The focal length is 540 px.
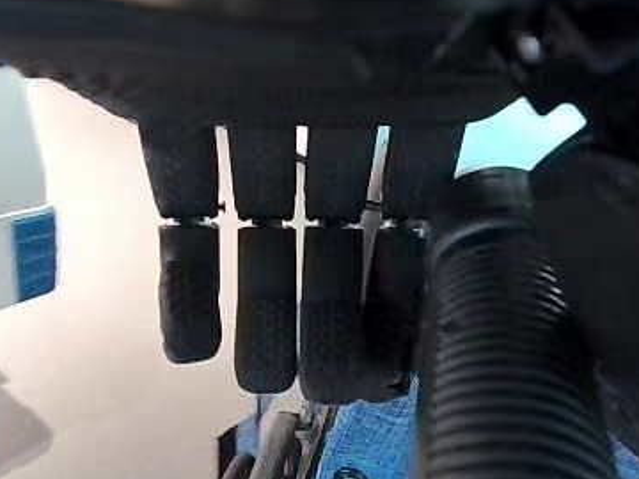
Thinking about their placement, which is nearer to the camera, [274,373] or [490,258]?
[490,258]

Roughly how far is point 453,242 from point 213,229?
6.7cm

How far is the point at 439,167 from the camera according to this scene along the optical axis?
0.349 ft

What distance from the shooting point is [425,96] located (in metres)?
0.075

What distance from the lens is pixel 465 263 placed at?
77 millimetres

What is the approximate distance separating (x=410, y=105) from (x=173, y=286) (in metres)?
0.076

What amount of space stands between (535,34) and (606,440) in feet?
0.143

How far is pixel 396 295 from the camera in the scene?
0.117m

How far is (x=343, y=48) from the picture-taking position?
0.208 ft

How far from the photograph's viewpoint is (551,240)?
6.6 cm

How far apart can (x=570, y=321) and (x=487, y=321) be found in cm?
1.1

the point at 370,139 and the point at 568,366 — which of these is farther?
the point at 370,139

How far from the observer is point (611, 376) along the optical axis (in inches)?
2.60

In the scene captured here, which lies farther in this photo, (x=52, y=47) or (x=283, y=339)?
(x=283, y=339)

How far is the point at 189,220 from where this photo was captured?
12.9cm

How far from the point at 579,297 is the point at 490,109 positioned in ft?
0.094

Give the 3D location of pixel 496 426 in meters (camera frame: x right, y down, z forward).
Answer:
(0.018, 0.019, 0.053)

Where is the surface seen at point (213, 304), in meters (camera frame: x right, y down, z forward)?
(-0.026, 0.016, 0.133)

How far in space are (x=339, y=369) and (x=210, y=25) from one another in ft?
0.254

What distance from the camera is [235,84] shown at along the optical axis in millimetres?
73

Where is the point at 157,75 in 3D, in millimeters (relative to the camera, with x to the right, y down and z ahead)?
(-20, -20, 71)
